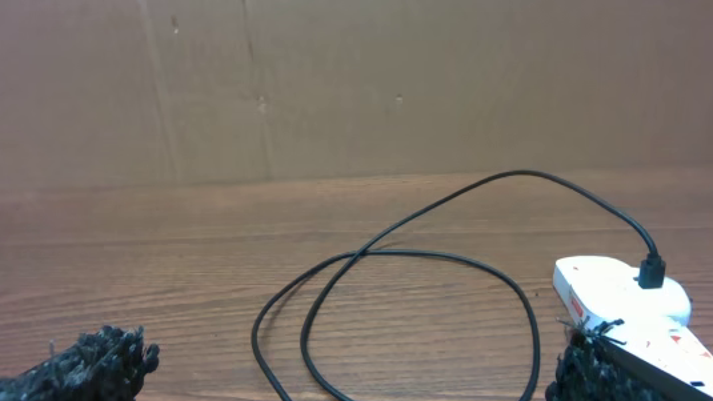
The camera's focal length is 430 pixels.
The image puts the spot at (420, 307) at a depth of 38.0 cm.
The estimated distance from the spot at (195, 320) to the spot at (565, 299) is 31.9 cm.
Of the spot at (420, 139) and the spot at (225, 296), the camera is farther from the spot at (420, 139).
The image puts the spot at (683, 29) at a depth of 52.7 cm.
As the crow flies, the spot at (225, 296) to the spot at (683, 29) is 62.0 cm.
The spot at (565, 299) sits 36.1 cm from the camera.
